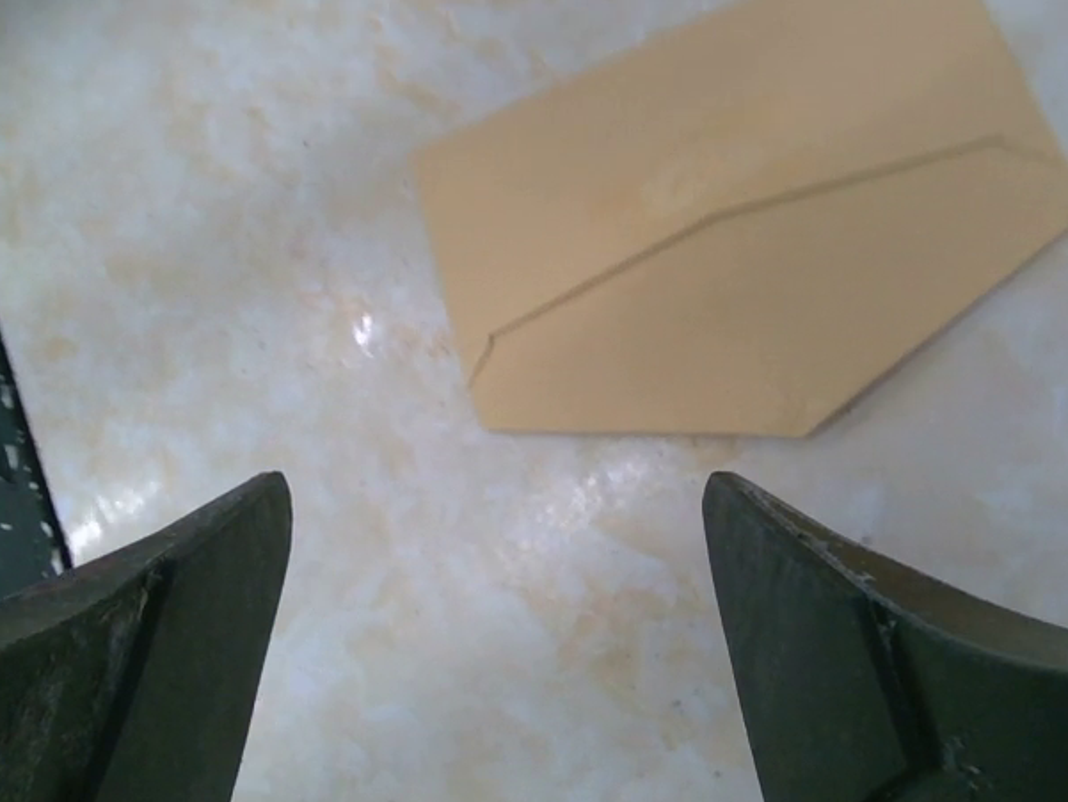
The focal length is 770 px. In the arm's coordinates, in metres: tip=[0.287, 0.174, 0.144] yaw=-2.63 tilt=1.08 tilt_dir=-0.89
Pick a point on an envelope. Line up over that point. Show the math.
Envelope: at (724, 219)
Going straight down, the gripper lands at: (618, 510)
Gap right in the image ≈ 0.041 m
Gap up in the image ≈ 0.105 m
Image right, in the arm's axes = (cos(yaw), sin(yaw)) = (cos(-2.63), sin(-2.63)) = (-0.872, -0.490)
Image up, in the arm's axes = (-sin(yaw), cos(yaw)) = (0.490, -0.872)
Move = gap right × image right + gap up × image up = 0.041 × (-0.872, -0.490) + 0.105 × (0.490, -0.872) = (0.016, -0.112) m
Goal = tip + move = (0.287, 0.174) + (0.016, -0.112) = (0.303, 0.062) m
Length of the move = √(0.016² + (-0.112)²) = 0.113 m
Lined up before the move (within 0.02 m)? 0.113 ≥ 0.02, so no
